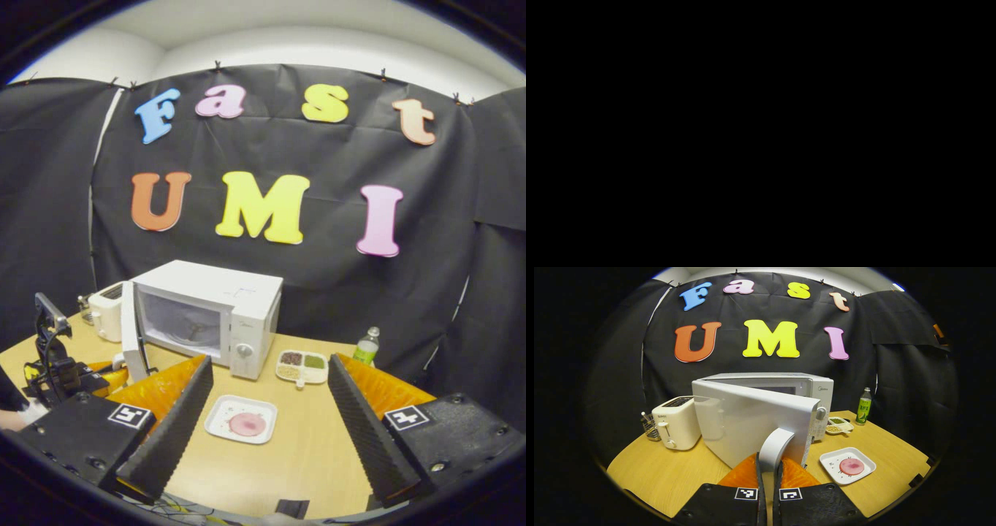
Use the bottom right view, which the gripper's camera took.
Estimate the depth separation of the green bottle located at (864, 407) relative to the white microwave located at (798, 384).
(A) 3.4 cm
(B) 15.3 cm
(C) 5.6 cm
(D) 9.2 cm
(D) 9.2 cm
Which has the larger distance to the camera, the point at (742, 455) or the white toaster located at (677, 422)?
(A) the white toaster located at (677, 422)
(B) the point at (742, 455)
(A) the white toaster located at (677, 422)
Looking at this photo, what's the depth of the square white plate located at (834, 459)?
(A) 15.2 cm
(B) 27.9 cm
(B) 27.9 cm
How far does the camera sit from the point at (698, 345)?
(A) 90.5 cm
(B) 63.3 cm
(B) 63.3 cm
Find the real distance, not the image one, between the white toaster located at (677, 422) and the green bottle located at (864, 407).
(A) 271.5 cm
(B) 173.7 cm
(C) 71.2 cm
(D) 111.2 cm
(C) 71.2 cm
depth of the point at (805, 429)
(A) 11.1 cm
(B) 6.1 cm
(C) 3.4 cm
(A) 11.1 cm
